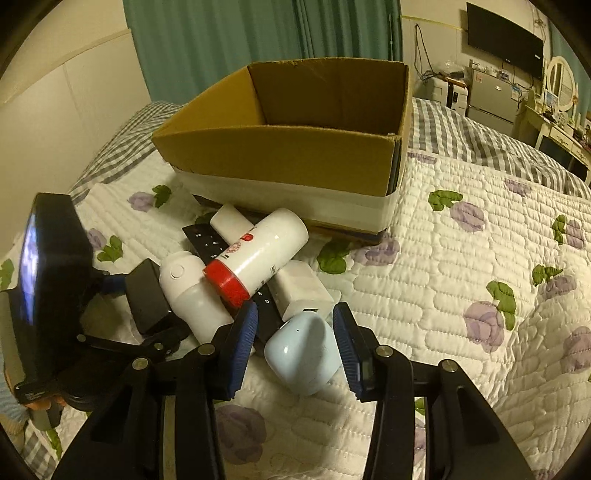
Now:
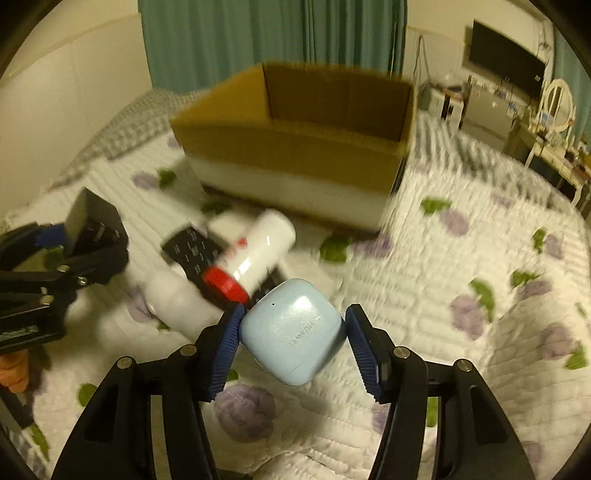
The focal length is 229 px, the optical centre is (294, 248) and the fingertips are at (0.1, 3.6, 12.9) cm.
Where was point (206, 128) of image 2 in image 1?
[190, 137]
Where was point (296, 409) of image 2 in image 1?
[287, 435]
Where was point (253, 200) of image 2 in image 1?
[246, 208]
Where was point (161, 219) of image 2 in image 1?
[158, 240]
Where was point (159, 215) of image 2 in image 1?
[155, 235]
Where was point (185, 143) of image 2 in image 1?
[170, 155]
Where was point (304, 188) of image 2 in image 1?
[296, 194]
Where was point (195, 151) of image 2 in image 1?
[182, 163]
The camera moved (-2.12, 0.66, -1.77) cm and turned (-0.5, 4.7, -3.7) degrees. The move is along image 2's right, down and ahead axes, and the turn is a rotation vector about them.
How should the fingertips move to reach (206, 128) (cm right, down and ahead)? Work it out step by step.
Match in image 1: (190, 137)
Lens distortion: too large to triangulate
Estimated depth ≈ 16.5 cm
Right of the camera ≈ -7.6 cm
Down from the camera ≈ -10.2 cm
From the fingertips = (right, down, depth) − fingertips = (-7.6, -10.2, 16.5) − (0.1, 3.6, 12.9) = (-7.7, -13.8, 3.6) cm
Between the fingers? no
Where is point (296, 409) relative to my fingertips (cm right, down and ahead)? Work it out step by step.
Match in image 1: (287, 435)
Lens distortion: too large to triangulate
Estimated depth ≈ 12.6 cm
Right of the camera ≈ 0.1 cm
Down from the camera ≈ 10.9 cm
From the fingertips = (right, down, depth) − fingertips = (0.1, 10.9, 12.6) − (0.1, 3.6, 12.9) = (0.0, 7.3, -0.3) cm
Between the fingers? no
